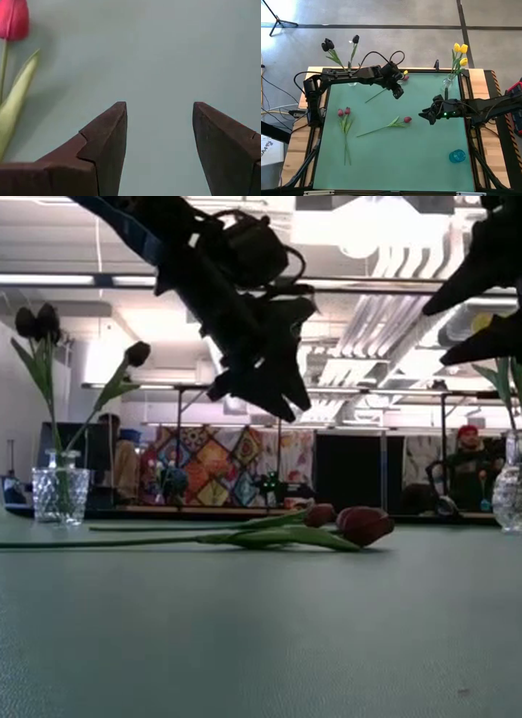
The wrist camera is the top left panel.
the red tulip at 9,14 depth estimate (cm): 21
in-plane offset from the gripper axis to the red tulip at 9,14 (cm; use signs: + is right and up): -13, 3
